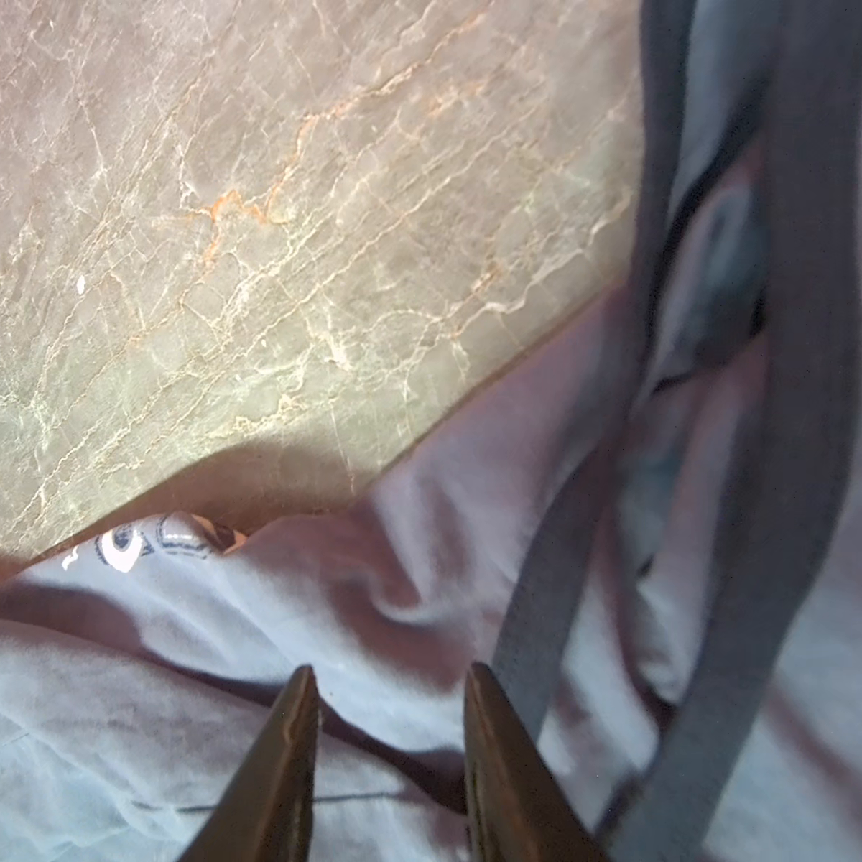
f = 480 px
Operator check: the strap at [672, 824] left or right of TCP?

right

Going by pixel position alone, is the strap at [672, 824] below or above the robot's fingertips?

below

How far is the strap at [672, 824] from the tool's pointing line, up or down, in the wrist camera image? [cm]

down 4.6 centimeters

